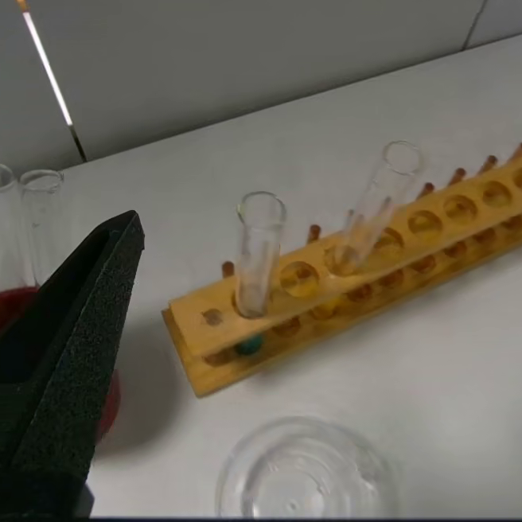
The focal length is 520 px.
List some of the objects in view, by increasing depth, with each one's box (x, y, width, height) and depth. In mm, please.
1. clear glass test tube: [331, 141, 92, 134]; 221 mm
2. clear glass dish: [216, 417, 181, 102]; 323 mm

